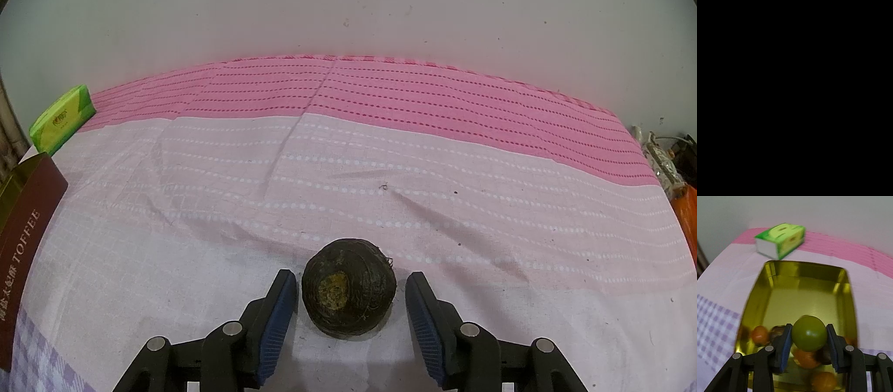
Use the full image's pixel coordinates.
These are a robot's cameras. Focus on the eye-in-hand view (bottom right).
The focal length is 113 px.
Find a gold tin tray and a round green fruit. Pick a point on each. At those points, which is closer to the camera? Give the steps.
Gold tin tray: at (810, 287), depth ≈ 24.6 cm
Round green fruit: at (809, 333), depth ≈ 9.5 cm
Compare the depths: 9.5 < 24.6
Closer to the camera: round green fruit
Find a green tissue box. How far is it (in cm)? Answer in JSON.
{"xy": [781, 240], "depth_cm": 25.1}
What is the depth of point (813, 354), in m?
0.140
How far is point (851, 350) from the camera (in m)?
0.070
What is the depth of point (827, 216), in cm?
33.6
